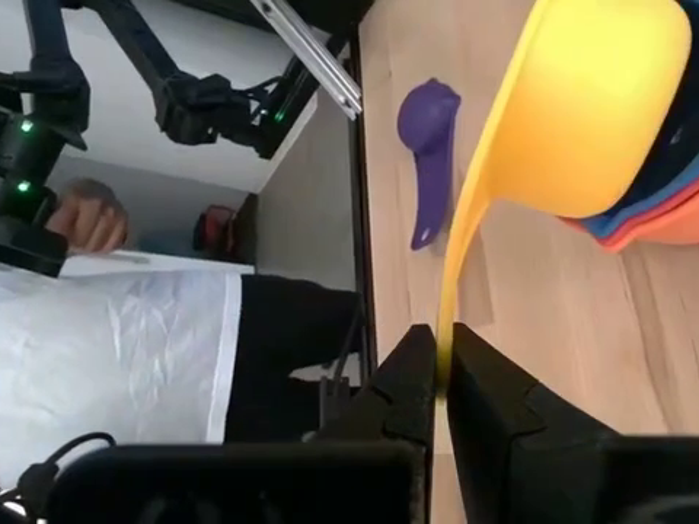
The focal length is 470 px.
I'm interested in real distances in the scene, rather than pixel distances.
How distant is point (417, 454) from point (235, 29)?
2958 millimetres

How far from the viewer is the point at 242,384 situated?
2.536 feet

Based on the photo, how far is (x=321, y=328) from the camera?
2.807 ft

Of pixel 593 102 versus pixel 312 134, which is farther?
pixel 312 134

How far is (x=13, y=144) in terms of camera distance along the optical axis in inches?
20.84

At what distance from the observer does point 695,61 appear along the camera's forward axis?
0.123 meters

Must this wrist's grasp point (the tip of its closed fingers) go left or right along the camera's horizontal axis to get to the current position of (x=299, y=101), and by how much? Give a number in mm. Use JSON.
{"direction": "left", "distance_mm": 84}

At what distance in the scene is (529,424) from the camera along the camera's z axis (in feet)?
0.194

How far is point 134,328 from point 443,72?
1.984 ft

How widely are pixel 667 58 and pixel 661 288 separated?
0.390ft

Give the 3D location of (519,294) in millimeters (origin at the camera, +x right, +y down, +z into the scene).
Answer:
(92, 18, 248)

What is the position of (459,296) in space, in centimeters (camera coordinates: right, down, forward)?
(7.0, 2.2, 29.4)

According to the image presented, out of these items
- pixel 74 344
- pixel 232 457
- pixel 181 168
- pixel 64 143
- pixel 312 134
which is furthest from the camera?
pixel 181 168

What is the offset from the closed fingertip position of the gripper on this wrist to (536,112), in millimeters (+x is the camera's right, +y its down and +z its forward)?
(18, -50, -12)

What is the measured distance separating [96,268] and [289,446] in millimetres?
814

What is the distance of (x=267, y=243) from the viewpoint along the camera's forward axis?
11.442ft

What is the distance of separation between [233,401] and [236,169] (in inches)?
116.22

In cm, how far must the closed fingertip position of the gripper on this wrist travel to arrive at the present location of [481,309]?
17.7

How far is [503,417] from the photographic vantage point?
2.41 inches

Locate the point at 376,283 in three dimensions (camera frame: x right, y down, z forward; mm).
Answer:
(23, 18, 391)

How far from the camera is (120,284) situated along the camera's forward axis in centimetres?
75.4

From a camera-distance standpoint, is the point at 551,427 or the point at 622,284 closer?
the point at 551,427

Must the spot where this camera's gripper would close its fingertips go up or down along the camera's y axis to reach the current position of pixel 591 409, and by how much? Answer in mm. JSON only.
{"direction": "down", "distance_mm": 47}

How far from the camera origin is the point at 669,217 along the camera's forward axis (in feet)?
0.427

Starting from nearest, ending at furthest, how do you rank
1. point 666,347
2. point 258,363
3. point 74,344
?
1. point 666,347
2. point 74,344
3. point 258,363

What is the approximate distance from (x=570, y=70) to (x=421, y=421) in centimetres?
7.6

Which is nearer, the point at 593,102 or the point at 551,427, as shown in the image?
the point at 551,427
